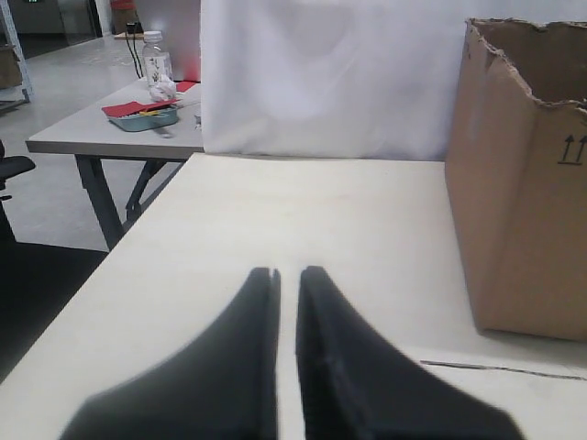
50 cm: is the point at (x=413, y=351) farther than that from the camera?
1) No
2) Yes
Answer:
1
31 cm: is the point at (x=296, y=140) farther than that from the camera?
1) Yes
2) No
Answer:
1
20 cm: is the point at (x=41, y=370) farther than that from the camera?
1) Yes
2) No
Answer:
1
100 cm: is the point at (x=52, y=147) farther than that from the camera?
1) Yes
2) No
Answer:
2
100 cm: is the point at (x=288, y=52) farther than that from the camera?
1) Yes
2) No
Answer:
2
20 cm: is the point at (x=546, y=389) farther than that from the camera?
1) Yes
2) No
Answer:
1
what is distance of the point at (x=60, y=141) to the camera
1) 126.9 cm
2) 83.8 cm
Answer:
2
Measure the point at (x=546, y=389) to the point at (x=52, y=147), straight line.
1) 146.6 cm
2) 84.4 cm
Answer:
2
